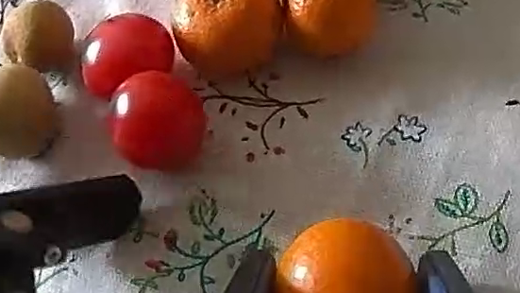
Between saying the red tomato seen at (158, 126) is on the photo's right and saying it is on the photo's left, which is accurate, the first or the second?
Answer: the second
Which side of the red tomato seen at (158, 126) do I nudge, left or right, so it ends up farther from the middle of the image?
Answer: right
